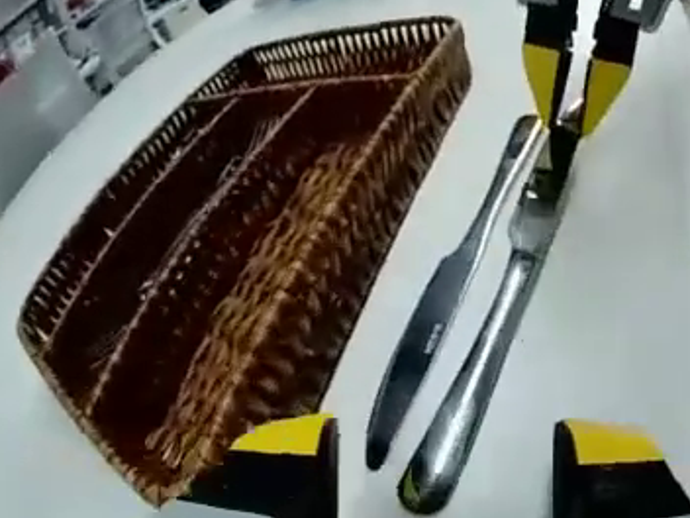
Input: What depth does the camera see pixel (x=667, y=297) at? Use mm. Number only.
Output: 139
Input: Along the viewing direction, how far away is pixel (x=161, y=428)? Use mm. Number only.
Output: 196
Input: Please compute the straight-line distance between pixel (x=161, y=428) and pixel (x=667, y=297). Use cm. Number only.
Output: 25.7
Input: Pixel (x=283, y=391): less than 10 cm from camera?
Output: no
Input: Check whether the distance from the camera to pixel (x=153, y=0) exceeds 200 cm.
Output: yes
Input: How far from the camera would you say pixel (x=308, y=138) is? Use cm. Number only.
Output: 27.6
